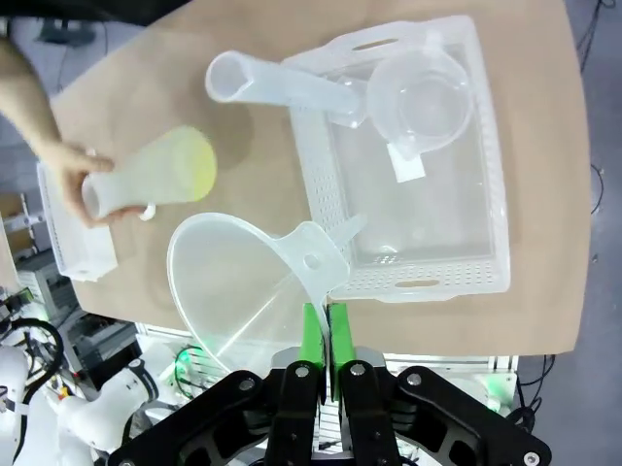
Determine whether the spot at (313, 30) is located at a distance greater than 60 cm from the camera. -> no
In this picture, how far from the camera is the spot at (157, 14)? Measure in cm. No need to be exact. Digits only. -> 50
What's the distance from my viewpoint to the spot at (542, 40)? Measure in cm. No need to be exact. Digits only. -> 30
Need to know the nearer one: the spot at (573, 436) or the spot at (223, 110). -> spot at (223, 110)
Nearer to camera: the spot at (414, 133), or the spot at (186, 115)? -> spot at (414, 133)
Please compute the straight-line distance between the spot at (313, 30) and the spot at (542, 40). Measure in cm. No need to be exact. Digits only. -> 30
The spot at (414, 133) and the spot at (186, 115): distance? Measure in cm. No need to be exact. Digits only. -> 36
